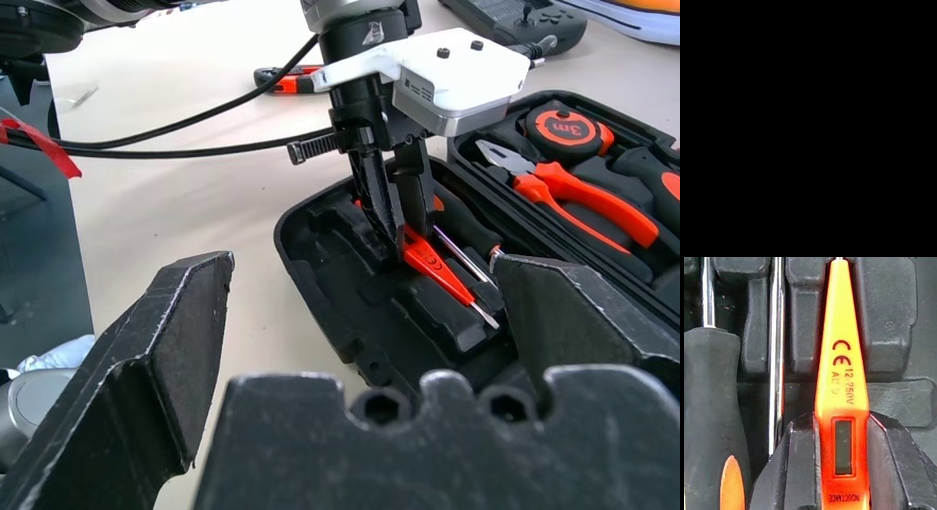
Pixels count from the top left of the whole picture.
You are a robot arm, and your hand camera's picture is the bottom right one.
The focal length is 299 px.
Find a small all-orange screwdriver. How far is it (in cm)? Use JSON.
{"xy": [836, 375], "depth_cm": 9.0}
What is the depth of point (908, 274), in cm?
9.6
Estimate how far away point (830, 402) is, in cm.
8.9
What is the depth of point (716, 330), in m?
0.09
